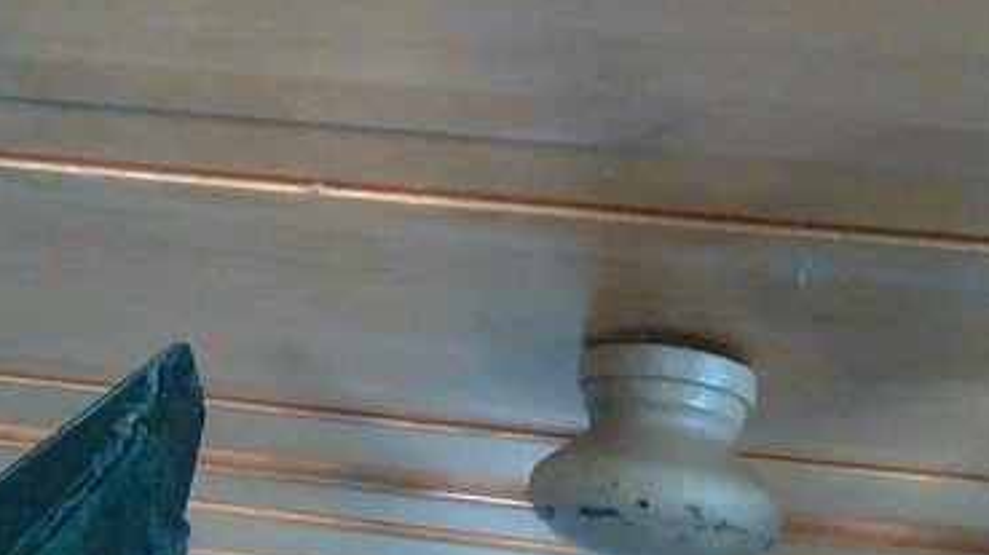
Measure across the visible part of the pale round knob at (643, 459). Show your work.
Physical size ~ 1.8 cm
Edge pixels: (542, 459), (738, 459)
Size in pixels = 738 - 542 = 196 px
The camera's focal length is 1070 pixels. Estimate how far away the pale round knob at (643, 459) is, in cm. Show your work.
Depth = focal length * physical size / size in pixels = 1070 * 1.8 / 196 = 9.8 cm
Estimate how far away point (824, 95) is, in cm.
6.5
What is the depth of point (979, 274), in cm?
8.6
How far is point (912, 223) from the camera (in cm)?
7.9
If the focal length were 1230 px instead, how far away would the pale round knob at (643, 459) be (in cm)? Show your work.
Depth = focal length * physical size / size in pixels = 1230 * 1.8 / 196 = 11.3 cm
